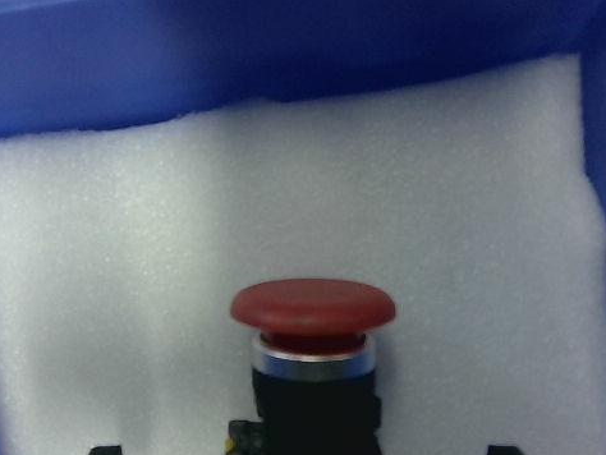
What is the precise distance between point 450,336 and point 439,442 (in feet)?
0.096

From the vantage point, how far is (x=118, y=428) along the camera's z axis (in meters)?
0.157

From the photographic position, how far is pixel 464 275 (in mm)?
162

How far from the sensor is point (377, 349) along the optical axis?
161 mm

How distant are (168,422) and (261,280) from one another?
0.046 metres

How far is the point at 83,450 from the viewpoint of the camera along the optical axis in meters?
0.156

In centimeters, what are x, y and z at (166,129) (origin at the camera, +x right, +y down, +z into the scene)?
(-3.6, -2.6, 15.7)

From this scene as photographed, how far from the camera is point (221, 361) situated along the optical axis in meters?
0.158

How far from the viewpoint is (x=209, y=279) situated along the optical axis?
158mm

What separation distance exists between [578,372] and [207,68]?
0.414ft

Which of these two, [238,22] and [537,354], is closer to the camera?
[238,22]

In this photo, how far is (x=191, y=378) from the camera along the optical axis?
158 millimetres

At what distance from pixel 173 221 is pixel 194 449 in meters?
0.062

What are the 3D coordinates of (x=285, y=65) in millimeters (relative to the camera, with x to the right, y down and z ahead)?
(-4, -40, 149)

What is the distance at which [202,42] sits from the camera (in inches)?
5.38

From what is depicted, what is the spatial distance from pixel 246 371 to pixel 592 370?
0.093 m

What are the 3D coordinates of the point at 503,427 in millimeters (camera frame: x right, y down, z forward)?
(54, 54, 163)

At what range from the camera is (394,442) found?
16.2 cm

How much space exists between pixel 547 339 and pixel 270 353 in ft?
0.260

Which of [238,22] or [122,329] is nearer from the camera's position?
[238,22]
